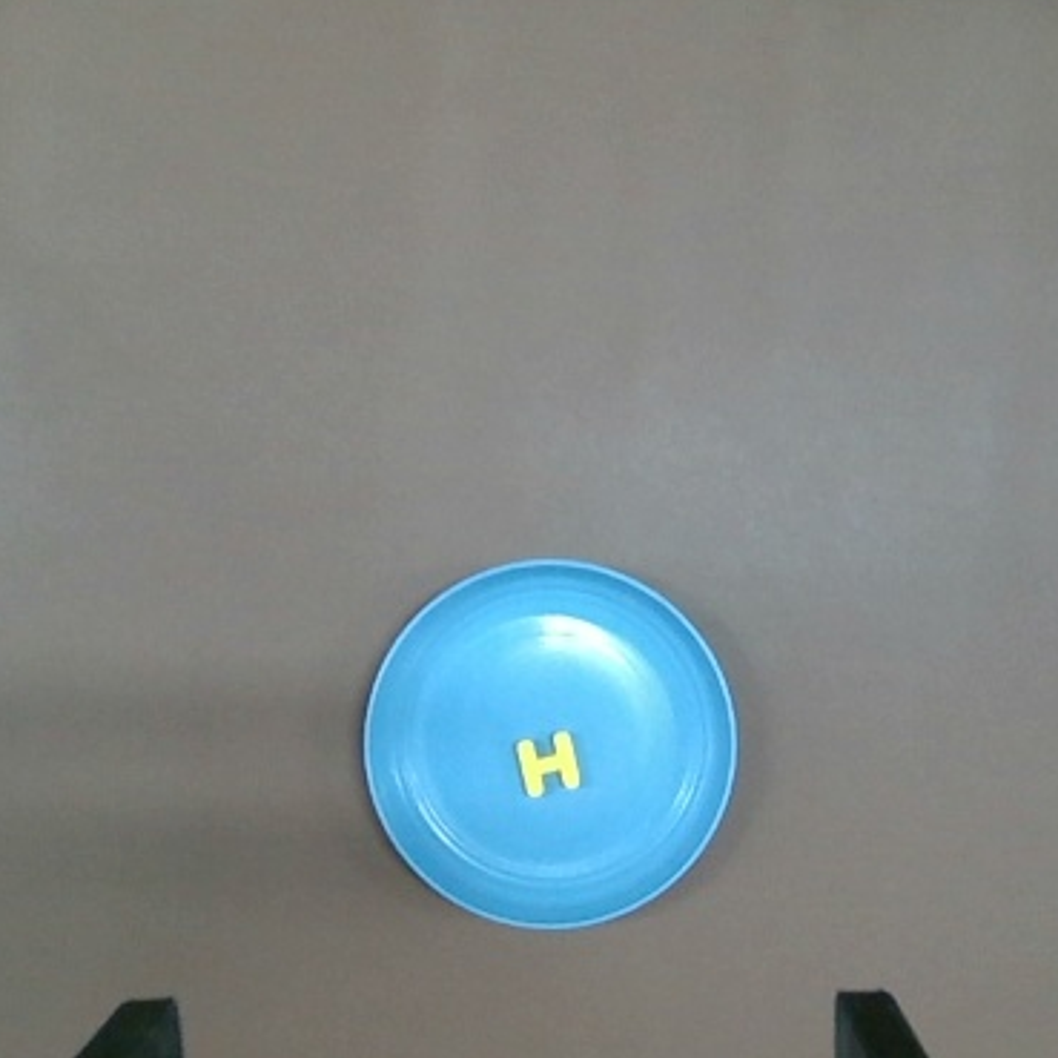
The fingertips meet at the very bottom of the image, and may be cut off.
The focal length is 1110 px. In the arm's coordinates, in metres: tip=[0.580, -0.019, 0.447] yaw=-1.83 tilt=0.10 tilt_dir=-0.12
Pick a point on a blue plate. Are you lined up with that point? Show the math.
Blue plate: pixel (551, 732)
Where the gripper would land: (570, 703)
Offset right in the image ≈ -0.010 m
Offset up in the image ≈ -0.015 m
Image right, in the arm's axes = (cos(yaw), sin(yaw)) = (cos(-1.83), sin(-1.83)) = (-0.256, -0.967)
Image up, in the arm's axes = (-sin(yaw), cos(yaw)) = (0.967, -0.256)
Move = offset right * image right + offset up * image up = -0.010 * (-0.256, -0.967) + (-0.015) * (0.967, -0.256) = (-0.012, 0.014) m
Goal = tip + move = (0.580, -0.019) + (-0.012, 0.014) = (0.568, -0.005) m
Distance to move = sqrt((-0.012)^2 + 0.014^2) = 0.018 m
Lined up (within 0.02 m)? 0.018 < 0.02, so yes
